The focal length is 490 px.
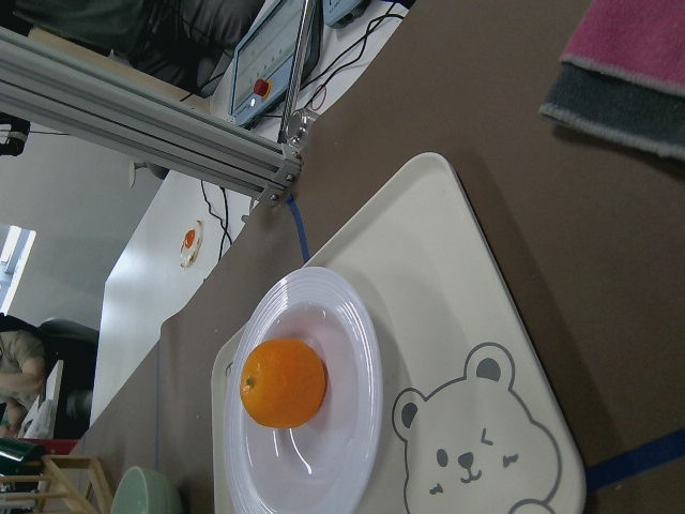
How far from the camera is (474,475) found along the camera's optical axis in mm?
288

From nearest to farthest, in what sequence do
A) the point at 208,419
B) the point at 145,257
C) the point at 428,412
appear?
the point at 428,412
the point at 208,419
the point at 145,257

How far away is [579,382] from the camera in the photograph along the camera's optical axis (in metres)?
0.255

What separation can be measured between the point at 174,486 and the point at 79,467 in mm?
411

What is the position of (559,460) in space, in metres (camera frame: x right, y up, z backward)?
(0.111, -0.105, -0.252)

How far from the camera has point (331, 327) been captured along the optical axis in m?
0.431

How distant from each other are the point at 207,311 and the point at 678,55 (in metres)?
0.568

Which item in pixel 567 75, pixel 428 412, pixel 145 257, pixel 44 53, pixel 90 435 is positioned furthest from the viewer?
pixel 145 257

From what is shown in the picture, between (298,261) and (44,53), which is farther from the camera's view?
(298,261)

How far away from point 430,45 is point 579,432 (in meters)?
0.320

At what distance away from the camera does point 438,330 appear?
1.105 ft

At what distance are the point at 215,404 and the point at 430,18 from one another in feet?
1.486

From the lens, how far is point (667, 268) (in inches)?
9.18

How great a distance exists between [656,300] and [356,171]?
0.923ft

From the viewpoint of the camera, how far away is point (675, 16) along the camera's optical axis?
24.5 cm

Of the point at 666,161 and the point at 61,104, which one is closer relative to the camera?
the point at 666,161

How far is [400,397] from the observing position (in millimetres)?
348

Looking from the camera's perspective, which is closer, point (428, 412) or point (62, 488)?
point (428, 412)

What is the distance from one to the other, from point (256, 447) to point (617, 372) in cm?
34.6

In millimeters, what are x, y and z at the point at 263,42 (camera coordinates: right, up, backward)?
(-152, 411, -952)

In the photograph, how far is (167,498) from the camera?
54.3cm

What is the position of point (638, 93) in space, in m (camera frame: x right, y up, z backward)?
(0.152, 0.083, -0.253)

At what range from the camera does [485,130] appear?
0.348 metres
